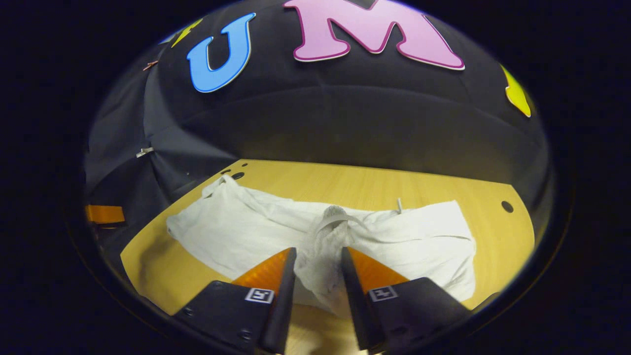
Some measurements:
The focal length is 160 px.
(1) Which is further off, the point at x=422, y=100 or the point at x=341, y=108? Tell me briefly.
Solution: Probably the point at x=341, y=108.
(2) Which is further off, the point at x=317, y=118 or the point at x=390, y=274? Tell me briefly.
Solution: Probably the point at x=317, y=118.
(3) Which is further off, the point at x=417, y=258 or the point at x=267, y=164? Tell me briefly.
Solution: Probably the point at x=267, y=164.
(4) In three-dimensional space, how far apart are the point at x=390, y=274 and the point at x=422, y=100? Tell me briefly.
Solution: Somewhere around 34.6cm.
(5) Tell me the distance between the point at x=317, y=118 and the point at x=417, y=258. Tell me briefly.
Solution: Around 37.9cm, point to point.
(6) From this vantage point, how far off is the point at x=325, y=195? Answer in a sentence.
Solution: It's roughly 35.1cm from the lens.
